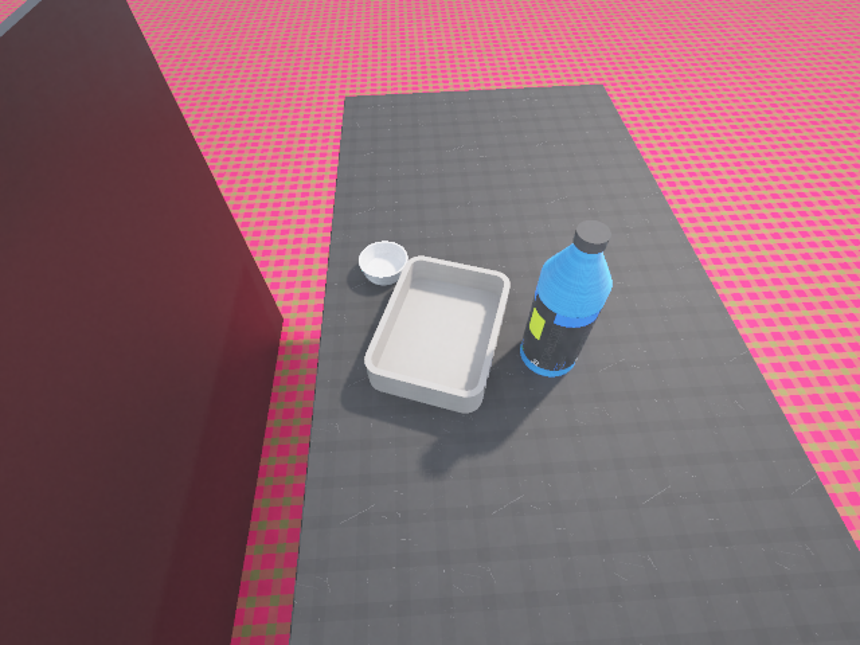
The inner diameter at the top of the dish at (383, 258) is 64 mm.
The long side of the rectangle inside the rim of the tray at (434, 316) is 173 mm.
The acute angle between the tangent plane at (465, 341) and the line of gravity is 90°.
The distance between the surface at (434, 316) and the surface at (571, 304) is 208 mm.
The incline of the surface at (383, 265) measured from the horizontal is 0°.
